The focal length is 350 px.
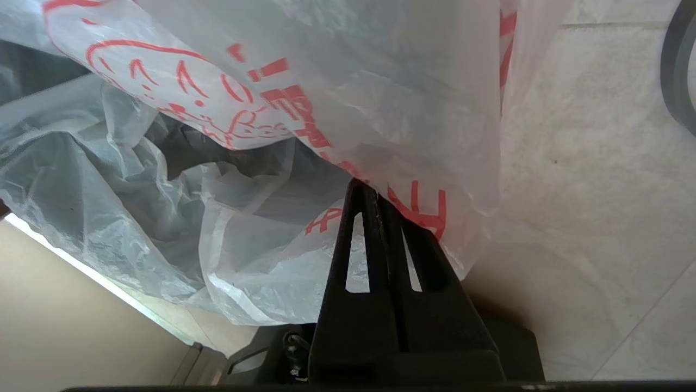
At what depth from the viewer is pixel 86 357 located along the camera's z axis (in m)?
0.90

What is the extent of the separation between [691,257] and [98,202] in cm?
61.8

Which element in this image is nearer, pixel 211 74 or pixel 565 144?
pixel 211 74

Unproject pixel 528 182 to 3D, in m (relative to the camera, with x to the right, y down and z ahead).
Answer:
(0.216, -0.016, 0.415)

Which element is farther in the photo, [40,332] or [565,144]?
[40,332]

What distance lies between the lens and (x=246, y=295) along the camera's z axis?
171 millimetres

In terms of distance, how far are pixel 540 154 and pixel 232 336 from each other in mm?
876

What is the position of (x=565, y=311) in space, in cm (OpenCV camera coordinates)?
(34.9, 18.5, 55.5)

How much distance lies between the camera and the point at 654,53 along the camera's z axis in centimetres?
29.9

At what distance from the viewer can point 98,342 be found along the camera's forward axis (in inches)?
36.22

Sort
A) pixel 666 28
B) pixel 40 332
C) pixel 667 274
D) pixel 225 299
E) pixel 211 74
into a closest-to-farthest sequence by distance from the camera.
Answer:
pixel 211 74
pixel 225 299
pixel 666 28
pixel 667 274
pixel 40 332

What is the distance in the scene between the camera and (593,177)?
39.0 centimetres

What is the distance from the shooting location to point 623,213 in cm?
41.1

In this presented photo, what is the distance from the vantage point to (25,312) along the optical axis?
0.81m

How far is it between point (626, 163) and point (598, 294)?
240 millimetres

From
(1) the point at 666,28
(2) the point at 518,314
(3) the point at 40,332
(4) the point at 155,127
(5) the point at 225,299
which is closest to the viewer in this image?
(5) the point at 225,299

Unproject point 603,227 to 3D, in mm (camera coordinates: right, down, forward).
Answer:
(321, 39, 433)

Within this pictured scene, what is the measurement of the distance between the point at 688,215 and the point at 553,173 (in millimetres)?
159

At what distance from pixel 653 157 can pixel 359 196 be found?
1.304ft

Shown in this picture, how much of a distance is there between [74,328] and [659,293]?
4.004ft

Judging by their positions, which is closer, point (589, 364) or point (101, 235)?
point (101, 235)

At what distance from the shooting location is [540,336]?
24.19 inches

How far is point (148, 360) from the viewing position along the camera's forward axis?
100.8 cm
